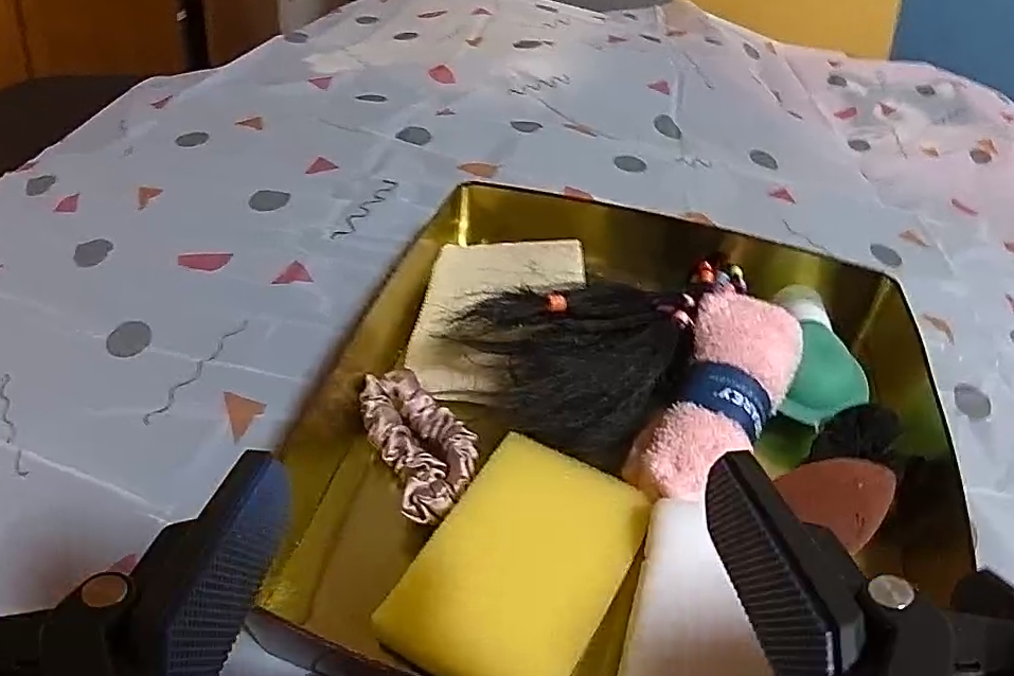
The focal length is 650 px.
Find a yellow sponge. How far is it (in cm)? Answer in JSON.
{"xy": [513, 583], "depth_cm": 20.9}
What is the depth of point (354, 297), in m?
0.371
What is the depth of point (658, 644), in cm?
19.3
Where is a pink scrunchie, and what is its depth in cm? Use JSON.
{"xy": [417, 440], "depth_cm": 29.2}
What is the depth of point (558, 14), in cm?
79.0
